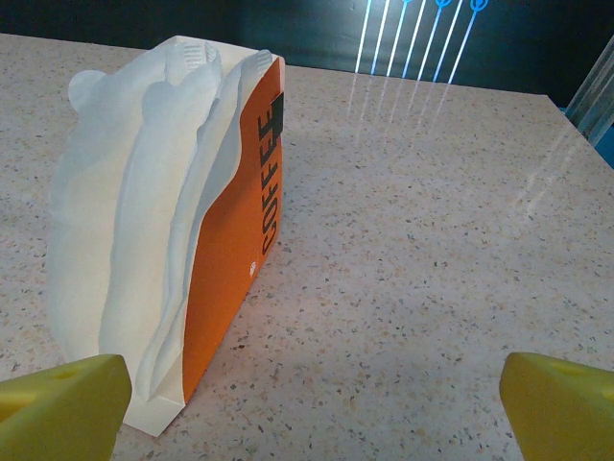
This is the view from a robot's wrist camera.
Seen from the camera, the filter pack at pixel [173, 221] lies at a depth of 12.5 centimetres.
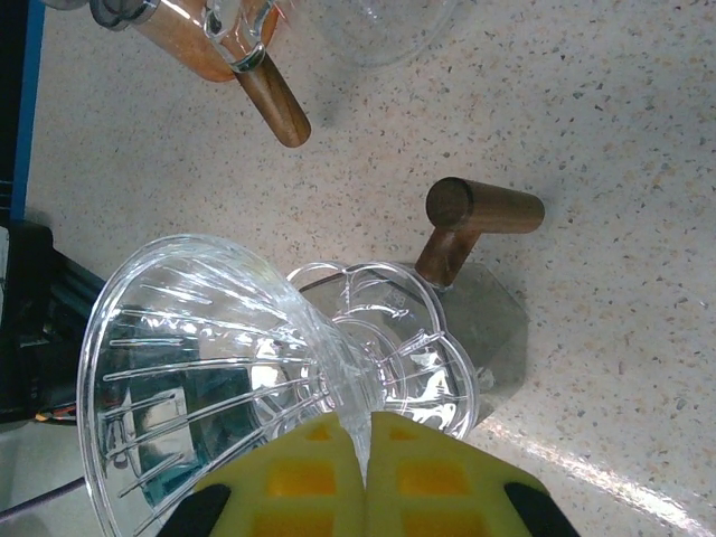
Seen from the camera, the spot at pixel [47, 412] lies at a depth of 40.0 centimetres.
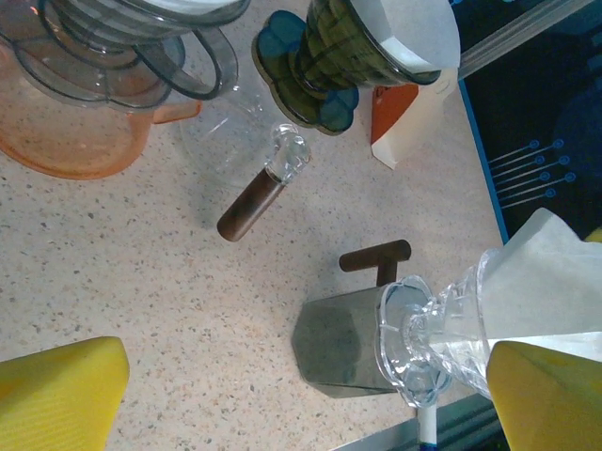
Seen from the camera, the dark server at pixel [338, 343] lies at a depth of 29.0 centimetres.
